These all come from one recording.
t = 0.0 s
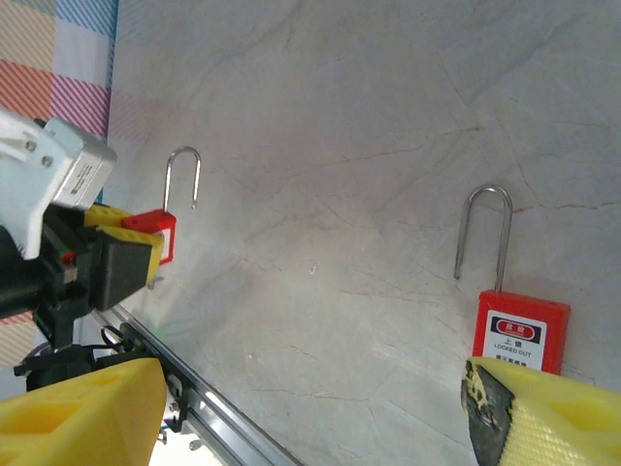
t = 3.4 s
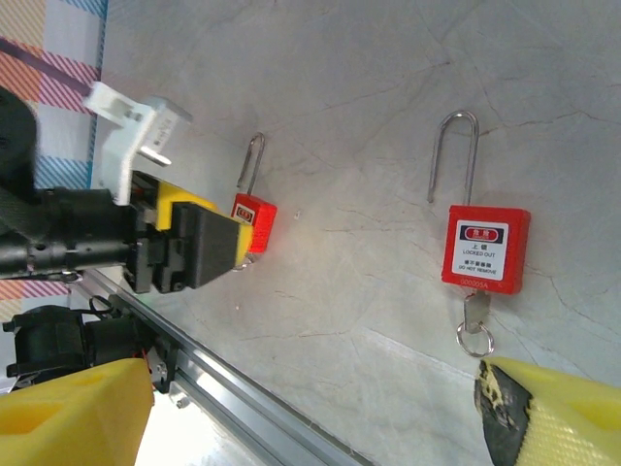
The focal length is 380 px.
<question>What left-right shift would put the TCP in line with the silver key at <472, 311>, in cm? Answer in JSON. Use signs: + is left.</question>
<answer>{"left_cm": -9}</answer>
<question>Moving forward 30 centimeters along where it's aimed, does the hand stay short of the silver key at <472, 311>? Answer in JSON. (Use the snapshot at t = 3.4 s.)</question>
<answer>{"answer": false}</answer>
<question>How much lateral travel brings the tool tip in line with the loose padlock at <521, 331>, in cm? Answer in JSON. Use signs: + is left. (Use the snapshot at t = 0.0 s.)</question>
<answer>{"left_cm": -10}</answer>
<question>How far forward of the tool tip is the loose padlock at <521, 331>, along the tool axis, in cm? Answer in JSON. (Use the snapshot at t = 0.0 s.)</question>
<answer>{"answer_cm": 8}</answer>
